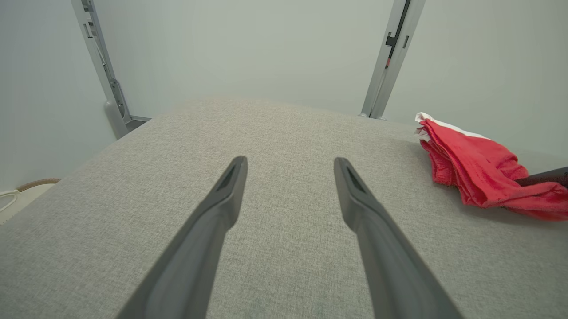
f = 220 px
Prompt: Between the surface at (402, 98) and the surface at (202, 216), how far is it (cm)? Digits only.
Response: 80.2

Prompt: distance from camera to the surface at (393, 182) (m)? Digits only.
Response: 0.276

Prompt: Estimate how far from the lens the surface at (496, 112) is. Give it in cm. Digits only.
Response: 67.9

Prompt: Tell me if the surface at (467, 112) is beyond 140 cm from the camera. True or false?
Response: false

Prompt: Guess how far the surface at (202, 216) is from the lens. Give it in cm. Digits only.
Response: 7.1

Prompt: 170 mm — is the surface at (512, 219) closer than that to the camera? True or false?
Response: false

